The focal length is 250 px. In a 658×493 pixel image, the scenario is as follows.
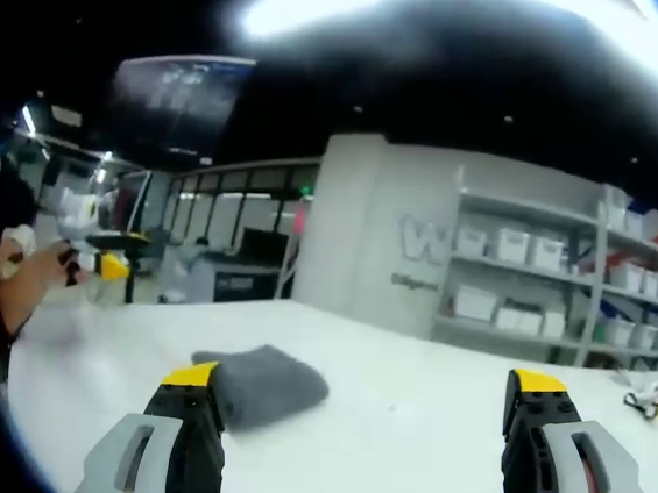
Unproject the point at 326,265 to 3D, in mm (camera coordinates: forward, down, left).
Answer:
(2852, 222, 27)

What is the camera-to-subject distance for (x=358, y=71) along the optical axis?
2.21 m

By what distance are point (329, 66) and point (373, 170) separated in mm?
1374

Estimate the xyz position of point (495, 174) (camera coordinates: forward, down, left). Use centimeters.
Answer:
(220.6, -82.6, -181.7)

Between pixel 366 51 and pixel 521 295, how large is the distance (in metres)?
2.92

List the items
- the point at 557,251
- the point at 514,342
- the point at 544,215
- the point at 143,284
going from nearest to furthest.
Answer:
the point at 557,251
the point at 544,215
the point at 514,342
the point at 143,284

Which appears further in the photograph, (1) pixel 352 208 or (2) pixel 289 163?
(2) pixel 289 163

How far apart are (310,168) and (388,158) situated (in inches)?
59.17

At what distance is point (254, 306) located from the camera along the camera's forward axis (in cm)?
95.8

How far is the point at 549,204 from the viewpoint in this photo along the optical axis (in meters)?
1.88

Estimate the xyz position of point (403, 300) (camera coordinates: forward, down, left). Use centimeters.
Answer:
(243.4, 56.2, -76.7)

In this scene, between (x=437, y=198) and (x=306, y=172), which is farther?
(x=306, y=172)

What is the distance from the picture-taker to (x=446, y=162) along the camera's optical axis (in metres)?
2.46

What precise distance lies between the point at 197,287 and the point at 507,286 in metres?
3.07

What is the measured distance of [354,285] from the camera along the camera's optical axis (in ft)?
8.80

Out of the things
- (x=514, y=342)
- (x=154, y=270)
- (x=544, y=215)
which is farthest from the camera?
(x=154, y=270)

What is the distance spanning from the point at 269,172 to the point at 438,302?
3534 millimetres

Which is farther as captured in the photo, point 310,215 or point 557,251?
point 310,215

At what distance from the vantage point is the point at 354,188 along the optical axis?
2.87m

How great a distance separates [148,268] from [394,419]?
4449mm

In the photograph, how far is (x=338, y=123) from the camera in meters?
3.23

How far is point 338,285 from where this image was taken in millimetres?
2760

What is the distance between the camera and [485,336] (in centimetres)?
199.7
